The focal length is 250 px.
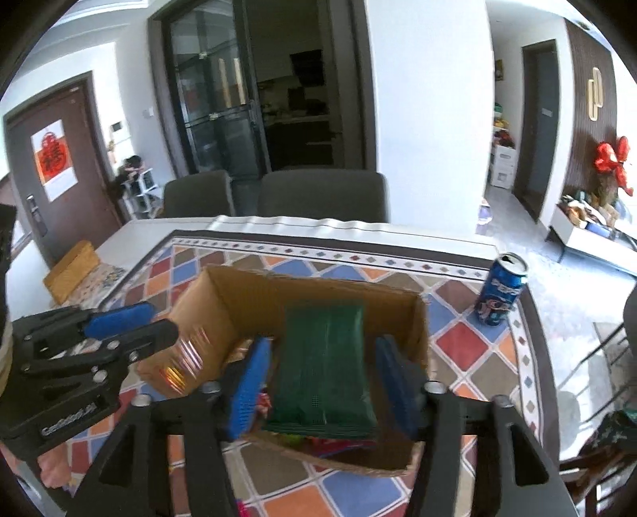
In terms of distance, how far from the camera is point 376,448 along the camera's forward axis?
210 millimetres

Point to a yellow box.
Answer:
(72, 271)

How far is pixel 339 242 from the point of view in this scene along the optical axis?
538mm

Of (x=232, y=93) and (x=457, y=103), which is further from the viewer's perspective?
(x=232, y=93)

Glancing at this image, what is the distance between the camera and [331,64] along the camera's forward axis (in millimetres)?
1046

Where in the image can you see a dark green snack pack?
(325, 366)

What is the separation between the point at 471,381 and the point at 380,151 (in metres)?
1.165

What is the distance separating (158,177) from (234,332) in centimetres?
207.0

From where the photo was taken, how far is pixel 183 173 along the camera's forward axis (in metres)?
1.637

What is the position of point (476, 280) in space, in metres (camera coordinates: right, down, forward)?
(0.296, 0.012, 0.405)

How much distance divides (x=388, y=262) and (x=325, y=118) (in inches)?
116.90

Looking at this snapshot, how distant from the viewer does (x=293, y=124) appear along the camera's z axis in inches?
112.77

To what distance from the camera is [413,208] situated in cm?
128.4

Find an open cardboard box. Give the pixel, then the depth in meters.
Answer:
[223,298], 0.289 meters

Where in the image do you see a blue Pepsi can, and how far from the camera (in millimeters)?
(500, 290), 278 millimeters

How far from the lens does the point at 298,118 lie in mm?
2796

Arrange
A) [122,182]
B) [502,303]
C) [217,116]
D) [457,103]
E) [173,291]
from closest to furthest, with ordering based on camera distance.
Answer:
[502,303], [173,291], [457,103], [217,116], [122,182]

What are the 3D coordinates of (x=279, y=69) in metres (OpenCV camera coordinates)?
(-0.597, -2.862, 2.498)

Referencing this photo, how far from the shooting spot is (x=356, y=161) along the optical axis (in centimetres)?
138.4

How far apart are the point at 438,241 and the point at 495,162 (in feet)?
9.993

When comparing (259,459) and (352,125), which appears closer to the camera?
(259,459)
